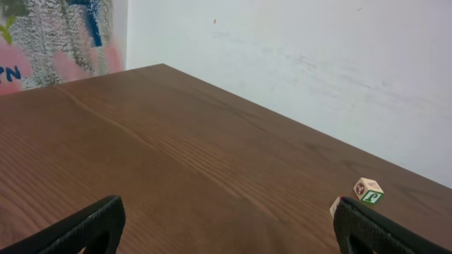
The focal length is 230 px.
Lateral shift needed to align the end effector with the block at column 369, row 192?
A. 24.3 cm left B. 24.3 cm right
B.
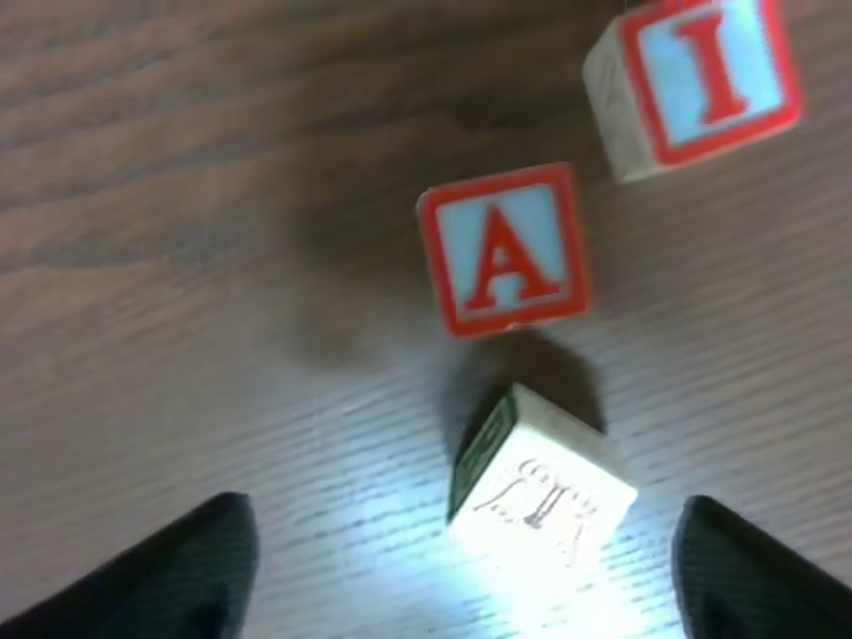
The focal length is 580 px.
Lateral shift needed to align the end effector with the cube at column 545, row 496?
1.9 cm right
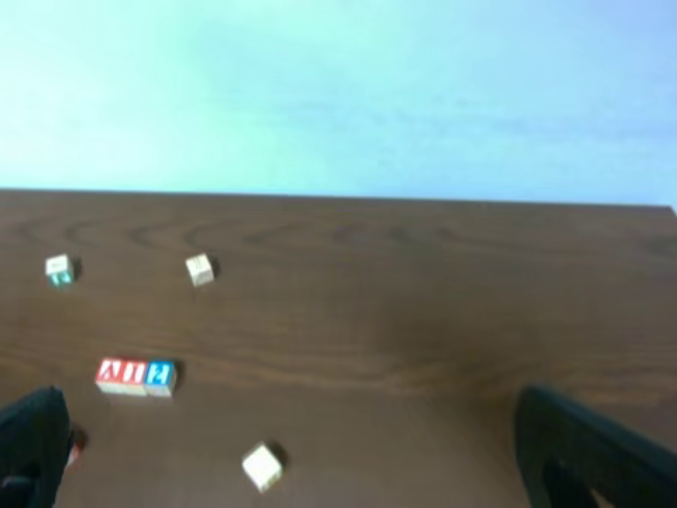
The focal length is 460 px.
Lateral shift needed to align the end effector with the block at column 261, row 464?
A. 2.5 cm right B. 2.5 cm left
B.
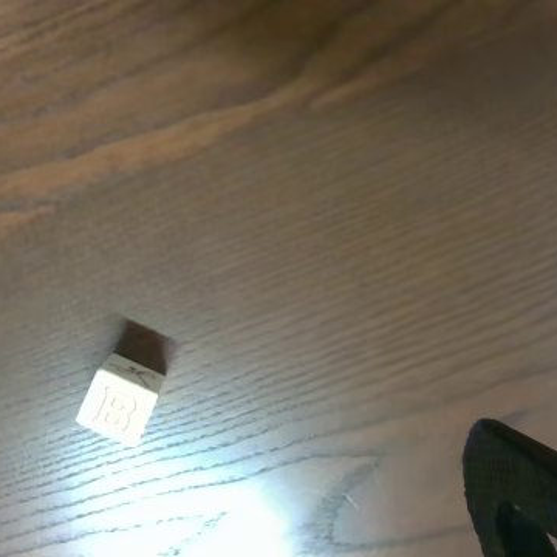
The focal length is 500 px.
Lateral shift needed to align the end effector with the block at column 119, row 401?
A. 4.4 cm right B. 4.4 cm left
B.
